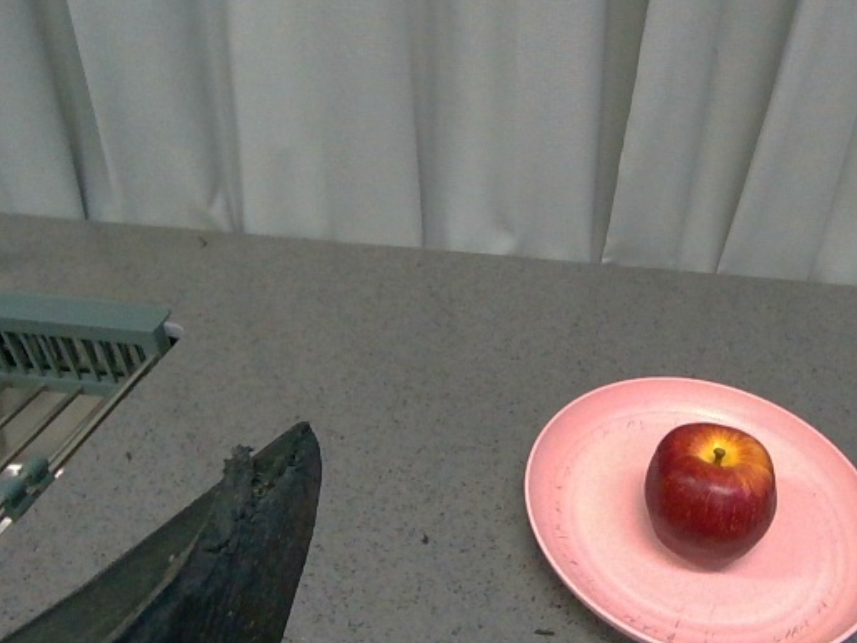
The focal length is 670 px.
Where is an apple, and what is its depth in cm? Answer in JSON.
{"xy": [709, 478], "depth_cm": 37.6}
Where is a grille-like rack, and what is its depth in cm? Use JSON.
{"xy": [72, 355], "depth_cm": 60.8}
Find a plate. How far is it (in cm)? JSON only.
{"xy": [802, 592], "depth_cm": 39.7}
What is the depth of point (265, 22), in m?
0.629
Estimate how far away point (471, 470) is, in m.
0.473
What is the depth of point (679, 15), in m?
0.587
